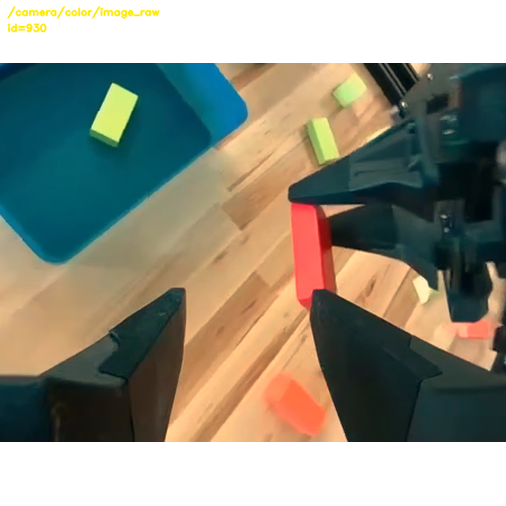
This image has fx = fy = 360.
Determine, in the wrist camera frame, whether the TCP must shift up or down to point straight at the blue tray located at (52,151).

up

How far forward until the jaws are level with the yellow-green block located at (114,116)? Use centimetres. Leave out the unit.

29.5

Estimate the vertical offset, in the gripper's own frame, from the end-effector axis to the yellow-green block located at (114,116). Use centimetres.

up by 5.3

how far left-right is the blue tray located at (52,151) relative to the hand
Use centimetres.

left by 17.8

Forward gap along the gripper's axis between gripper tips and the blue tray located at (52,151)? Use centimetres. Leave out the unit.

26.6

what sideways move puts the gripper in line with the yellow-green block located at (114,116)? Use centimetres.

left by 12.1

